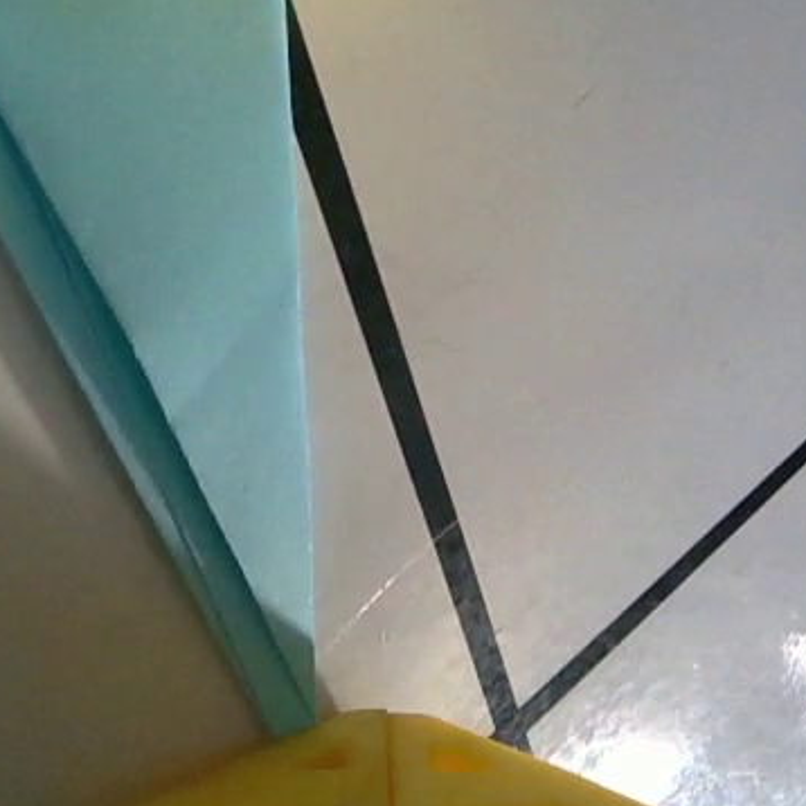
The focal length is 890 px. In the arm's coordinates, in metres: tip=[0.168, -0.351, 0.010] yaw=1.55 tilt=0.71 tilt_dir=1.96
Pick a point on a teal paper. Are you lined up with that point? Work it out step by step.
Teal paper: at (86, 34)
Going straight down, the gripper lands at: (369, 753)
Gap right in the picture ≈ -0.026 m
Gap up in the picture ≈ 0.068 m
Picture right, in the arm's axes = (cos(yaw), sin(yaw)) = (cos(1.55), sin(1.55)) = (0.021, 1.000)
Picture up, in the arm's axes = (-sin(yaw), cos(yaw)) = (-1.000, 0.021)
Move = gap right × picture right + gap up × picture up = -0.026 × (0.021, 1.000) + 0.068 × (-1.000, 0.021) = (-0.069, -0.025) m
Target = tip + move = (0.168, -0.351) + (-0.069, -0.025) = (0.099, -0.376) m
Distance to move = √((-0.069)² + (-0.025)²) = 0.073 m
Lined up (within 0.02 m)? 0.073 ≥ 0.02, so no
